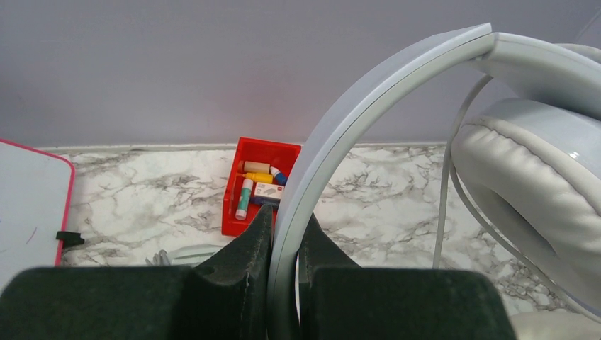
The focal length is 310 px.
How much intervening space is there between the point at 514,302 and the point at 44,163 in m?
0.87

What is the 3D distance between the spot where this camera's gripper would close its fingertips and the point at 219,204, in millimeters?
467

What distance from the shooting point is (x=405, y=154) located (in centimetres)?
72.1

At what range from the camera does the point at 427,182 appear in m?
0.68

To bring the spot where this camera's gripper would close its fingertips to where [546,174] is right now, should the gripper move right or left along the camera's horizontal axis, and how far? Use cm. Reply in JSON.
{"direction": "right", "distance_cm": 8.2}

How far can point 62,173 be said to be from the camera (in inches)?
21.16

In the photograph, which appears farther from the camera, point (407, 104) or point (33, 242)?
point (407, 104)

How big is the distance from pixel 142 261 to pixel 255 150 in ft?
0.90

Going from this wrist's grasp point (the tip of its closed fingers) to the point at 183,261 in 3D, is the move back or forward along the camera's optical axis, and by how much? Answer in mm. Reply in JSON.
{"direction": "forward", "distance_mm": 283}

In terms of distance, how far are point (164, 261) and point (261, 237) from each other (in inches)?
15.61

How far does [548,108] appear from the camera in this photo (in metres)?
0.10

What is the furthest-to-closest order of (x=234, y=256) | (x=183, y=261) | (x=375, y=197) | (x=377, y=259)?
1. (x=375, y=197)
2. (x=377, y=259)
3. (x=183, y=261)
4. (x=234, y=256)

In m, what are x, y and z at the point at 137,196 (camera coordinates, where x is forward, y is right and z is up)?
(0.577, -0.315, -0.044)

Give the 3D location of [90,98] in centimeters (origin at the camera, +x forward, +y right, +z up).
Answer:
(53.8, -37.8, 13.3)

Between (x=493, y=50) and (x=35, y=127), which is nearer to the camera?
(x=493, y=50)

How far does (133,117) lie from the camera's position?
1.919ft

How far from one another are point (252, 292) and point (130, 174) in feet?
2.06

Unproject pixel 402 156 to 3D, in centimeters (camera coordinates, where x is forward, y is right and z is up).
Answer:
(71.6, 23.1, 4.1)

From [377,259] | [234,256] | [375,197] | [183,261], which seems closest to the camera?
[234,256]

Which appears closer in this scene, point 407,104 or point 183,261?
point 183,261

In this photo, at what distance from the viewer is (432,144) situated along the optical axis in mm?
751

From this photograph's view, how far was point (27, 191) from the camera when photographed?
0.48m

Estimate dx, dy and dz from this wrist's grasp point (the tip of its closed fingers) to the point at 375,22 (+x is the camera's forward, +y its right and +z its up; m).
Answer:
(0.336, 0.122, 0.260)

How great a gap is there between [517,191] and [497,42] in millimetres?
50

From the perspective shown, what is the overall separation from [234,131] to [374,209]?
33.4 centimetres

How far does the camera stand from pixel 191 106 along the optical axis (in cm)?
58.0

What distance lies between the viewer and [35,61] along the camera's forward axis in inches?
18.47
